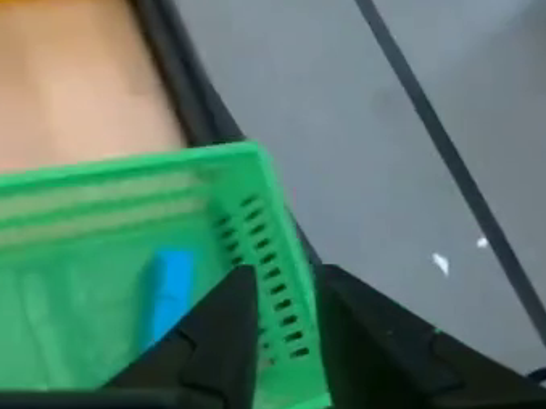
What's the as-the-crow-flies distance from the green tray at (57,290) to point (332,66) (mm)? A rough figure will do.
Best guess: 1284 millimetres.
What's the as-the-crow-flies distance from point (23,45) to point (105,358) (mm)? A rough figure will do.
Best guess: 156 millimetres.
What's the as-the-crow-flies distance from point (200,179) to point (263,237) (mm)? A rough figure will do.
Best guess: 36 millimetres.
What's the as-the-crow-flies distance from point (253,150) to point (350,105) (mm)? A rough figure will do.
Best guess: 1208 millimetres.
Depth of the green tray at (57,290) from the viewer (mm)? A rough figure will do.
Somewhere near 213 millimetres.
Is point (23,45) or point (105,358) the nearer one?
Point (105,358) is nearer the lens.
